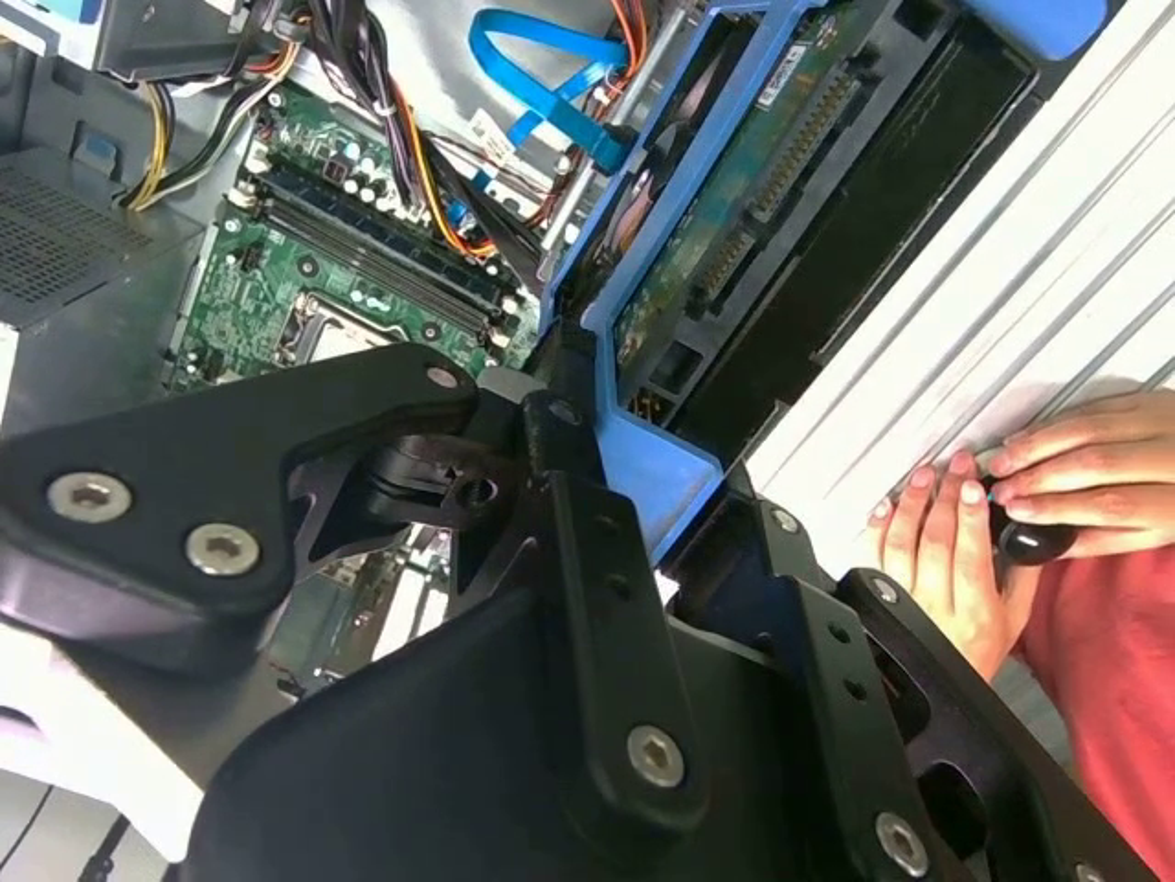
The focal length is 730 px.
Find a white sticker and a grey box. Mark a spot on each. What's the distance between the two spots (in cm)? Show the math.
White sticker: at (491, 138), depth ≈ 32.9 cm
Grey box: at (92, 271), depth ≈ 32.3 cm
Gap across the image ≈ 18.8 cm
Depth gap = 32.9 - 32.3 = 0.6 cm
Distance = sqrt(gap across the image^2 + depth gap^2) = sqrt(18.8^2 + 0.6^2) = 18.8 cm
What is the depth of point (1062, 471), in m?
0.418
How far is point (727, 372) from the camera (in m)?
0.133
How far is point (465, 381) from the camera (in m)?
0.115
